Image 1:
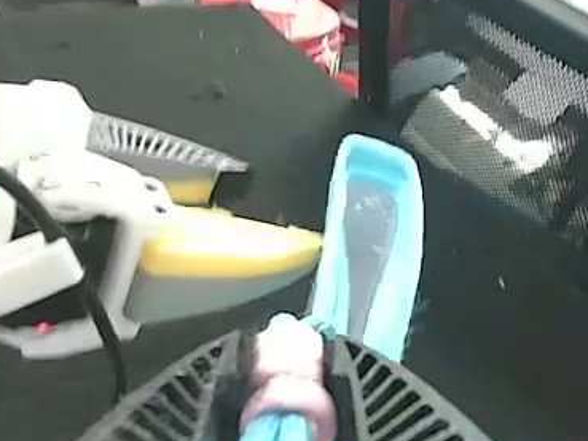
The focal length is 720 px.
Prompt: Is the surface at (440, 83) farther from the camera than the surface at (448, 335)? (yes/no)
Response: Yes

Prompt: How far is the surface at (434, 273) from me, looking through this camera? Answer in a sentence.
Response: It's about 501 mm away.

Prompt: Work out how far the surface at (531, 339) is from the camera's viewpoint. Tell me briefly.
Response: 471 mm, roughly.

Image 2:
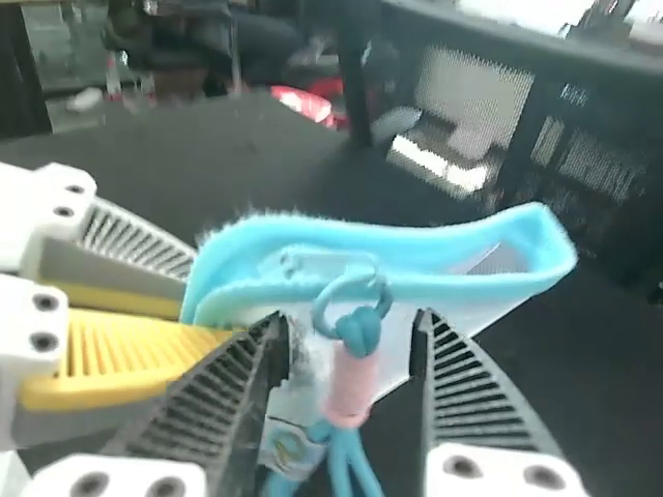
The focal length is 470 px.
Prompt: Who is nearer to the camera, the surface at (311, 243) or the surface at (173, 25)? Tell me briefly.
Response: Closer: the surface at (311, 243)

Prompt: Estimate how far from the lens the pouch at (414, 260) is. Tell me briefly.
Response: Approximately 146 mm.

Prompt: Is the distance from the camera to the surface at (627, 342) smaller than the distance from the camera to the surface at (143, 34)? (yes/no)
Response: Yes

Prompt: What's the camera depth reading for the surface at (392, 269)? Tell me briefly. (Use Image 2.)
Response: 143 mm from the camera.

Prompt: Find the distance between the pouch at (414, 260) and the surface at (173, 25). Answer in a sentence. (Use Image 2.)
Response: I'd say 1846 mm.

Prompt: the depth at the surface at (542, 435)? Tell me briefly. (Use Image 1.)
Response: Depth: 418 mm.

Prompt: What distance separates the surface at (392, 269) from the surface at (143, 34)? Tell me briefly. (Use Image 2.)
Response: Close to 1869 mm.

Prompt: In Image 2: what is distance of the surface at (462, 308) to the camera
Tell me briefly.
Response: About 158 mm from the camera.

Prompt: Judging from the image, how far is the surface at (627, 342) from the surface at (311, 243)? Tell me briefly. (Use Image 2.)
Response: Roughly 351 mm.

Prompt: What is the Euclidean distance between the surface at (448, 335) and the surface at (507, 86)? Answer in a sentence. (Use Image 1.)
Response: They're about 198 mm apart.

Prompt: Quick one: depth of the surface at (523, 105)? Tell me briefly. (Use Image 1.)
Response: Close to 528 mm.

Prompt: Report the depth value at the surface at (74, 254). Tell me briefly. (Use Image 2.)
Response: 138 mm from the camera.

